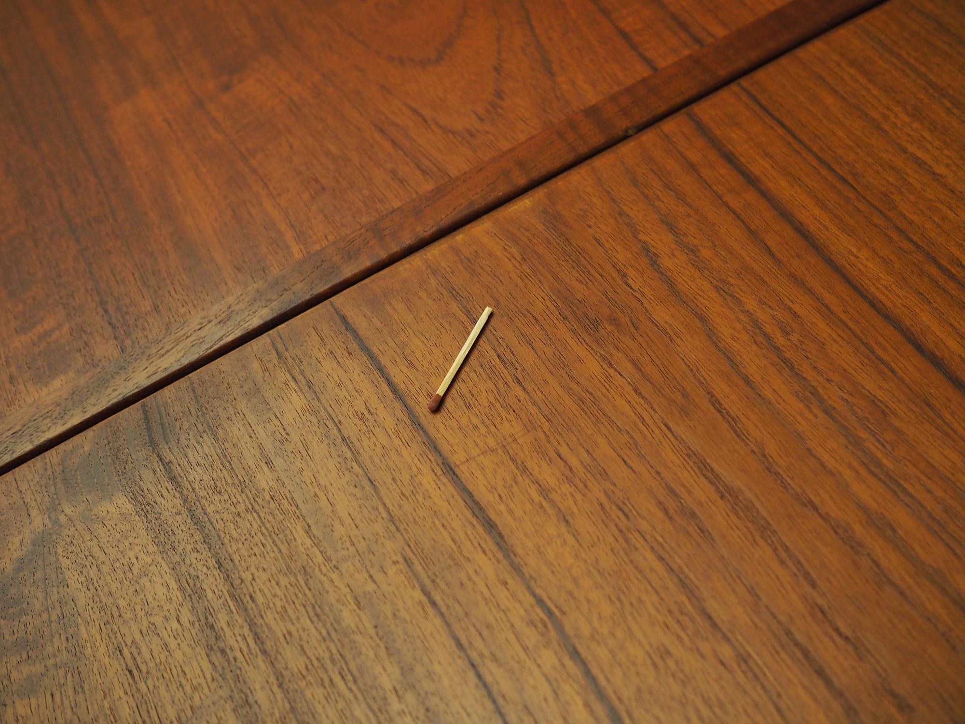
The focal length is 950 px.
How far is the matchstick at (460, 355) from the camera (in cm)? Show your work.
Endpoints: (491, 308), (430, 410)
Physical size: about 4.2 cm
Size in the image = sqrt((491 - 430)^2 + (410 - 308)^2) = 119 px
Depth = focal length * physical size / size in the image = 950 * 4.2 / 119 = 33.5 cm
